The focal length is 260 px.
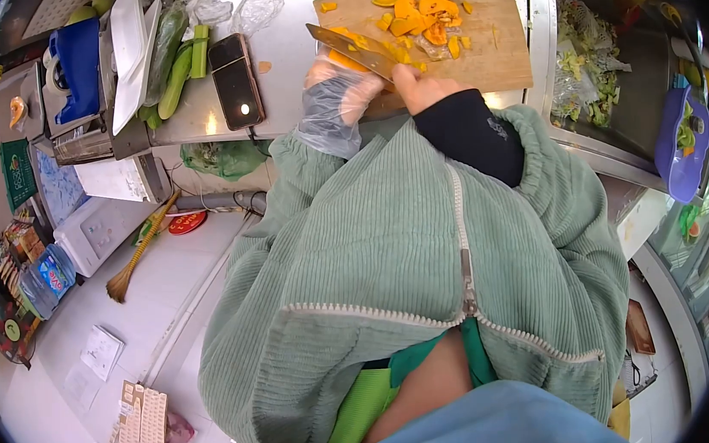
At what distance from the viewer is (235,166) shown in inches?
48.11

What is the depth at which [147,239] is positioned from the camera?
1308mm

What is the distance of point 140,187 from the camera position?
475 millimetres

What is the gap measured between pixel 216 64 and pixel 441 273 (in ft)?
1.960

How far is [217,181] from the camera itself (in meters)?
1.557

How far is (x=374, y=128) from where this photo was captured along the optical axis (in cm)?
34.8

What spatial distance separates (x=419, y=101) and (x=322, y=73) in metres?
0.106

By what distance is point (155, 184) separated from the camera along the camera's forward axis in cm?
49.4

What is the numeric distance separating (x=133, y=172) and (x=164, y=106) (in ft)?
0.660

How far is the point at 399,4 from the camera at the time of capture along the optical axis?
0.855 ft

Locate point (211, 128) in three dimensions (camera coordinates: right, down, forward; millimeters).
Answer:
(-265, -172, 416)

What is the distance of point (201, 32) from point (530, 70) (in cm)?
53.3

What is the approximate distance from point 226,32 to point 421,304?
47.4 cm

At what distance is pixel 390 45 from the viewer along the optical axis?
0.994 ft

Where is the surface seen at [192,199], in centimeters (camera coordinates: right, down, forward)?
(-113.7, -14.7, 158.7)

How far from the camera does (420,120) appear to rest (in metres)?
0.254

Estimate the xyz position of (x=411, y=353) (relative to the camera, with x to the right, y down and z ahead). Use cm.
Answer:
(3.4, 7.7, 13.7)

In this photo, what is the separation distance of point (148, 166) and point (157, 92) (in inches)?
8.87
